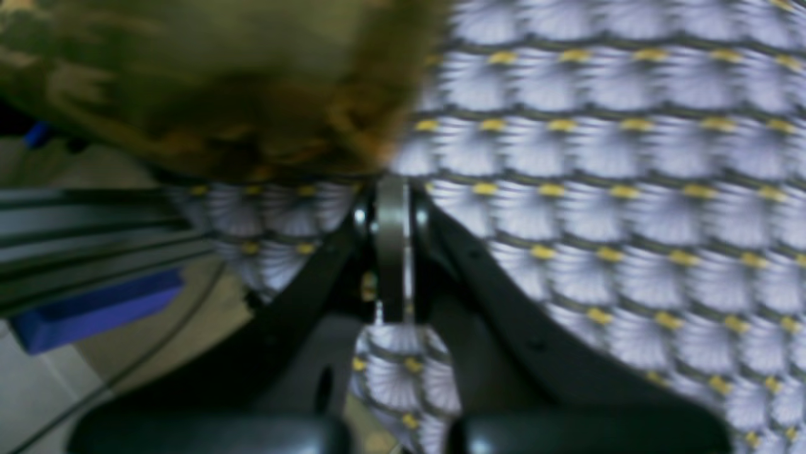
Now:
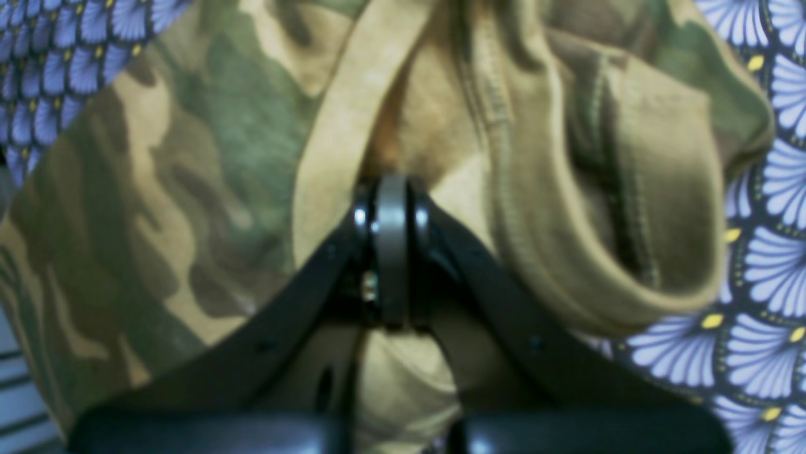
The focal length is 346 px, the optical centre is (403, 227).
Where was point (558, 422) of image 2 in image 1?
on the gripper
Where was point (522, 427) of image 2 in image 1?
on the gripper
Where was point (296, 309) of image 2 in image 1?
on the gripper
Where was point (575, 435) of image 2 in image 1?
on the gripper
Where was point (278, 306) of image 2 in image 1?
on the gripper
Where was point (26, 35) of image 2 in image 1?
out of view
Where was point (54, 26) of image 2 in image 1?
out of view
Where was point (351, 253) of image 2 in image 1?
on the gripper
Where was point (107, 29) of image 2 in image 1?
out of view
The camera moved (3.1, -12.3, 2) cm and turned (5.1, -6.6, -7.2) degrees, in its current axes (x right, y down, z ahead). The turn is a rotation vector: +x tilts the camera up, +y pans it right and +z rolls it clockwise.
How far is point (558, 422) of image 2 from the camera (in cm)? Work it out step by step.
Same point in image 1: it moves with the camera, so can't triangulate
Depth by eye ≈ 3.8 cm
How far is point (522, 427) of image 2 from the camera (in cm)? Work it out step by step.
Same point in image 1: it moves with the camera, so can't triangulate
Depth by eye ≈ 3.8 cm
